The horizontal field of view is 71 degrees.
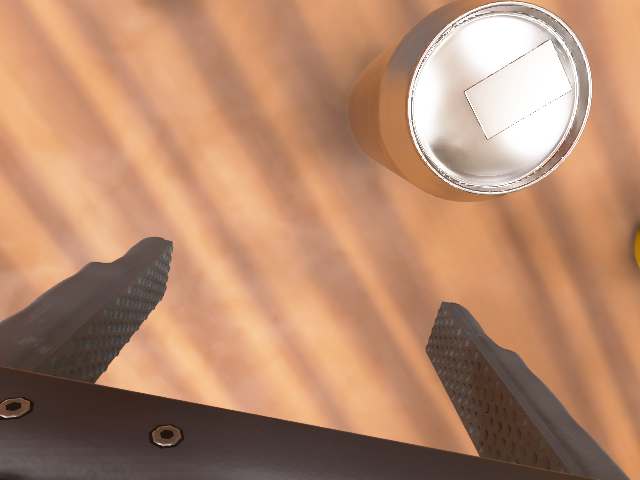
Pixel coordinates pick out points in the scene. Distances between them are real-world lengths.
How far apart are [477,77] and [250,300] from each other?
0.176m

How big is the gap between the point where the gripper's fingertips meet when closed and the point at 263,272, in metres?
0.068

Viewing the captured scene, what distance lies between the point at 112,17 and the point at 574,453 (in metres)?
0.245

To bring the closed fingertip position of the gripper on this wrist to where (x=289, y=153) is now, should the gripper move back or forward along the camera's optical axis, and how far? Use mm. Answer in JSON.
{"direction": "forward", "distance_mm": 47}

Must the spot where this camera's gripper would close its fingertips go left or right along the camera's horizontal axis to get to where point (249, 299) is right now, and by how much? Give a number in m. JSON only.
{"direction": "left", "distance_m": 0.033}

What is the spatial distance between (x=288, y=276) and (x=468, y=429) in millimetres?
132

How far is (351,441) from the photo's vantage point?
0.233ft

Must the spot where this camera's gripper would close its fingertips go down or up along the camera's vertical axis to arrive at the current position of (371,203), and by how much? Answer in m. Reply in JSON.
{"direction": "up", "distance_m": 0.043}

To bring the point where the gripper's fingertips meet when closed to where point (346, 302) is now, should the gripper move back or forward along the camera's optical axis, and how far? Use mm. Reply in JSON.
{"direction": "forward", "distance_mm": 69}

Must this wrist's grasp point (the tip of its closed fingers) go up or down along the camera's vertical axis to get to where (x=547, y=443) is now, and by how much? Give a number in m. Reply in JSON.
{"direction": "down", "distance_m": 0.024}

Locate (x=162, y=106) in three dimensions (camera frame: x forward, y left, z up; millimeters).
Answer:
(223, 78, 66)

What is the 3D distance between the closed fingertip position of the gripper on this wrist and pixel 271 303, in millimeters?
72

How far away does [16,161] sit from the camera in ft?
0.748

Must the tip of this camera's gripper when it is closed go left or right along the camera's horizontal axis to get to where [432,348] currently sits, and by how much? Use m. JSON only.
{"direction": "right", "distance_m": 0.052}

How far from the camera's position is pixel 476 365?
0.144 m

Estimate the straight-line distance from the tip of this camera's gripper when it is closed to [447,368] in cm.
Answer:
6.1

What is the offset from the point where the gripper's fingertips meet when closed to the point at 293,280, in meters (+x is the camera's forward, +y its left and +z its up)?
(0.065, 0.008, 0.001)

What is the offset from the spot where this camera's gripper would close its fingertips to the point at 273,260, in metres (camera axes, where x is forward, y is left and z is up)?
(0.062, 0.019, 0.013)

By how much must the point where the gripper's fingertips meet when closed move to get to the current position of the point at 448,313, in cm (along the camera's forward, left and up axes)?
(-0.7, -5.7, -0.5)

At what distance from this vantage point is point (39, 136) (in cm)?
22.5
